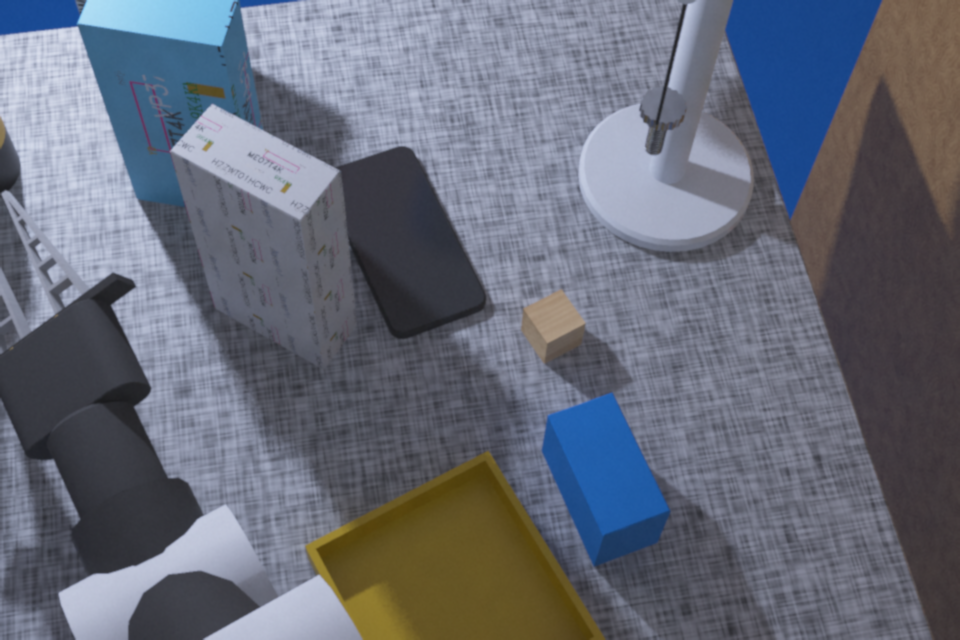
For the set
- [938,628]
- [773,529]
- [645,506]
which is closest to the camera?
[645,506]

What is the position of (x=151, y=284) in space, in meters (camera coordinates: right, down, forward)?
(-0.224, -0.024, 0.924)

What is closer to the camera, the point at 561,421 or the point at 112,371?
the point at 112,371

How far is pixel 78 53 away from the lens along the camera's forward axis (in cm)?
101.9

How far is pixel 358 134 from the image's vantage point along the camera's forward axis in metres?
0.990

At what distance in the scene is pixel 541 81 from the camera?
1.019 metres

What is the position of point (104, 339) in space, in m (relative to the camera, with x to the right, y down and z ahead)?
(-0.212, 0.011, 0.765)

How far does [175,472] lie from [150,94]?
23.8 cm

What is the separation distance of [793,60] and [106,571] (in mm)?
1711

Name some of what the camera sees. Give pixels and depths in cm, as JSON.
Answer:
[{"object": "box", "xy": [166, 78], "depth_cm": 82.7}, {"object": "phone", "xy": [407, 244], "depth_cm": 93.6}]

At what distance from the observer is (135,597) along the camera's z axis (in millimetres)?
692

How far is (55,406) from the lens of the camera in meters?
0.762

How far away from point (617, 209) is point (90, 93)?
398 mm

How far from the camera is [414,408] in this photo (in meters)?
0.885

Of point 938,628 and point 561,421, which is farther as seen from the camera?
point 938,628

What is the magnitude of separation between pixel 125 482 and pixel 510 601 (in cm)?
24.2

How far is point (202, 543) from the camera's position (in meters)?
0.711

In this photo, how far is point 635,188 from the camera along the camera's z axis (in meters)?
0.957
